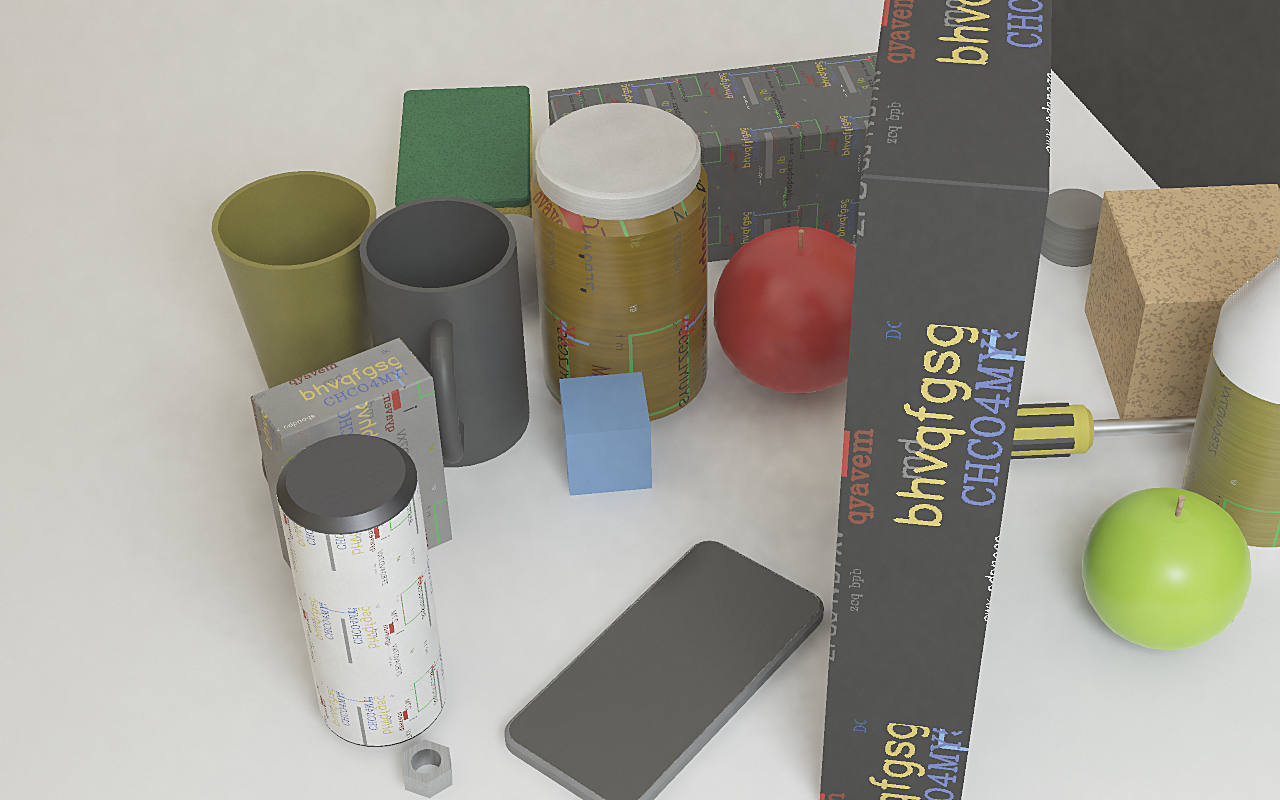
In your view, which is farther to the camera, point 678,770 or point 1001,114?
point 678,770

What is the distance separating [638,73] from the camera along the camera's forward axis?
118.9 centimetres

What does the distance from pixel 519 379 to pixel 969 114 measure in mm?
371

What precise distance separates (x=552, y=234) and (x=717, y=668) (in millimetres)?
209

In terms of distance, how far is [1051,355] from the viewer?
990mm

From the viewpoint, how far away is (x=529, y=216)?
1048 millimetres

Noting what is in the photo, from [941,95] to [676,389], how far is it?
353mm

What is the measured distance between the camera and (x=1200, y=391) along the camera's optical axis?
938 mm

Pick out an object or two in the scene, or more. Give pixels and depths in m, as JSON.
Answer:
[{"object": "jar", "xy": [623, 251], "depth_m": 0.880}, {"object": "sponge", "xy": [467, 147], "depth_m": 1.074}]

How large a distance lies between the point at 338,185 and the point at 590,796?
332 millimetres

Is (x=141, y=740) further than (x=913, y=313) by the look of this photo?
Yes

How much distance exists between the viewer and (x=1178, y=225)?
94.2cm

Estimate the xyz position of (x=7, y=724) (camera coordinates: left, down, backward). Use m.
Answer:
(0.265, 0.136, -0.830)

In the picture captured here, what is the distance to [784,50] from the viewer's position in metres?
1.21

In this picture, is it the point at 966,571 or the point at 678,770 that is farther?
the point at 678,770

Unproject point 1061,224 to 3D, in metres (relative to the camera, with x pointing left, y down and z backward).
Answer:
(-0.219, -0.091, -1.027)

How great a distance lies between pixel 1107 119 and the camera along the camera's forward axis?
62.22 inches

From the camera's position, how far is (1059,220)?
102.8 cm
